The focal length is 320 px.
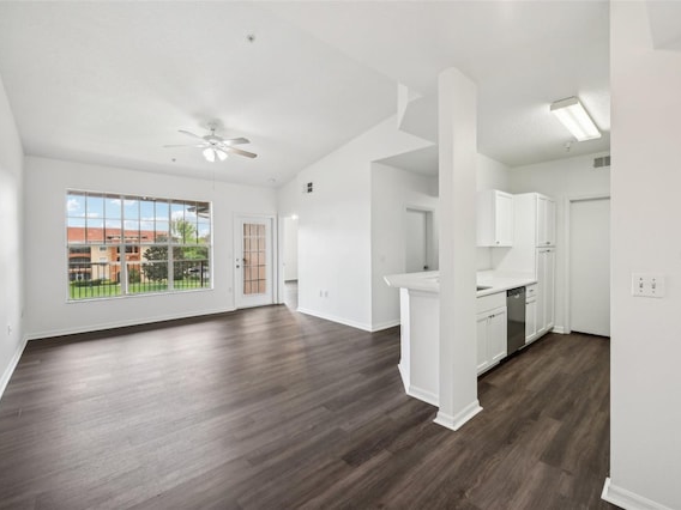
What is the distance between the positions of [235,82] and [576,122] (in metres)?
3.65

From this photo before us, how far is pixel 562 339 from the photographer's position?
461cm

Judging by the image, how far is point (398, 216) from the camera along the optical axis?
556 cm

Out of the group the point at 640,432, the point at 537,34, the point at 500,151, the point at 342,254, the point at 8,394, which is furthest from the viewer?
the point at 342,254

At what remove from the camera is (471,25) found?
207 cm

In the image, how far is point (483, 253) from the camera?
5.06 m

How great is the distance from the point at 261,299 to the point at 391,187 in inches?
158

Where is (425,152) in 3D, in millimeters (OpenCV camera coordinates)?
(1236, -1499, 4704)

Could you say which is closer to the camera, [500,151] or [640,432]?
[640,432]

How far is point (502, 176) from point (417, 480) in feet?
15.8

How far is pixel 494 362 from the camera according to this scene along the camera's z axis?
11.3 ft

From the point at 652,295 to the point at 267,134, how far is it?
4709 mm

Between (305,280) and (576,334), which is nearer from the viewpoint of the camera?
(576,334)

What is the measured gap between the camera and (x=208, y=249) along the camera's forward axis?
6.63m

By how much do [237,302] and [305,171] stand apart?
318cm

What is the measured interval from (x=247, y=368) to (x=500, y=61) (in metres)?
3.75

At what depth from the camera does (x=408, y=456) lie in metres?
2.09

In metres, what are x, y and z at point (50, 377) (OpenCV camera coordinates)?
(-3.07, 1.30, 3.40)

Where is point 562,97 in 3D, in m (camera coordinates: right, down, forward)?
(2.07, -1.47, 3.00)

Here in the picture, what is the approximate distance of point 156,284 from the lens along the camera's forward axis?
6034 millimetres

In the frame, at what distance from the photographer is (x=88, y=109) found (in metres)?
3.81

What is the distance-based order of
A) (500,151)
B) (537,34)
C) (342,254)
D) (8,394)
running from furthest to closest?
(342,254) > (500,151) > (8,394) > (537,34)

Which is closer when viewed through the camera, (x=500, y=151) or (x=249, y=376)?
(x=249, y=376)
